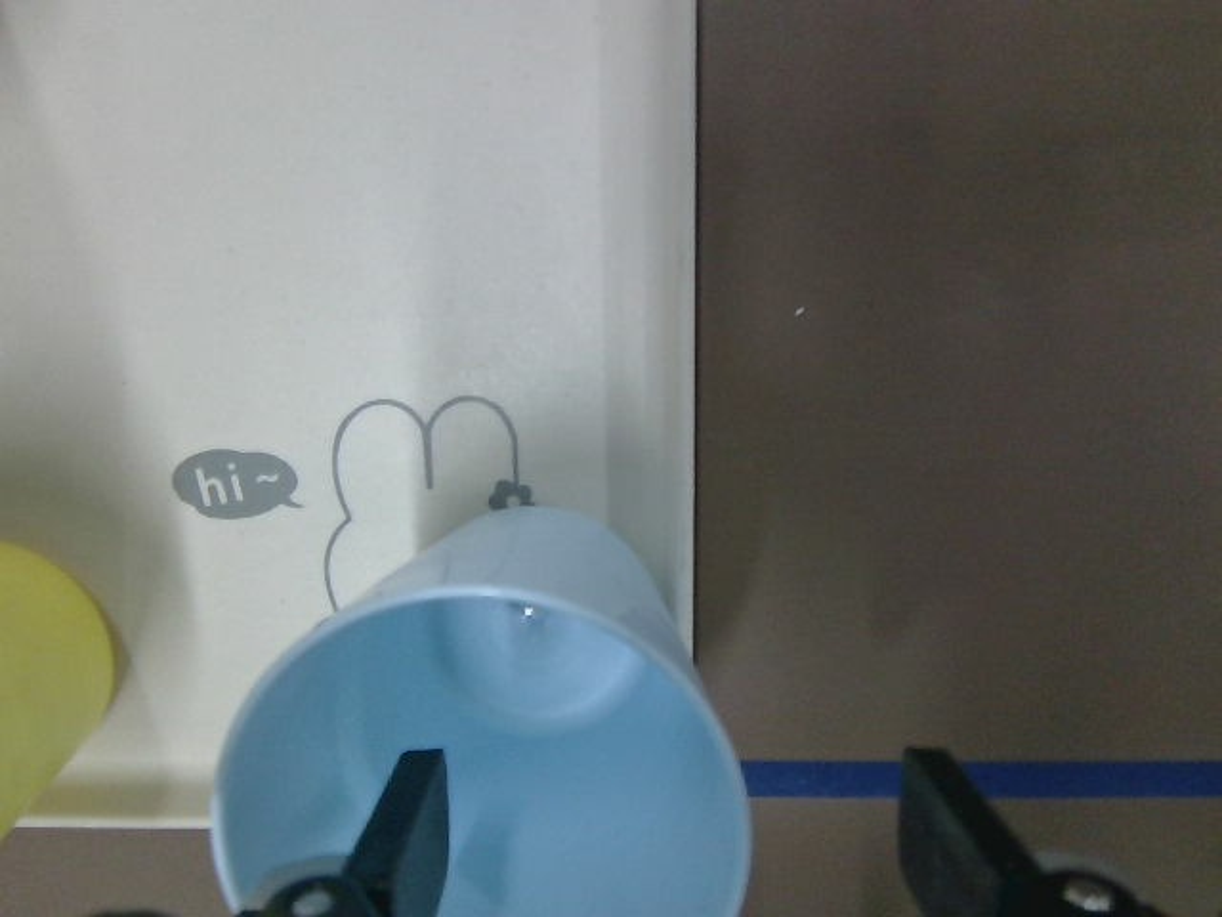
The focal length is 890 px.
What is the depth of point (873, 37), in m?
0.181
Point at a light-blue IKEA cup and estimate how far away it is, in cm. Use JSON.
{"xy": [520, 650], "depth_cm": 20.8}
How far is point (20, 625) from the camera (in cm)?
17.8
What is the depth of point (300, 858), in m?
0.142
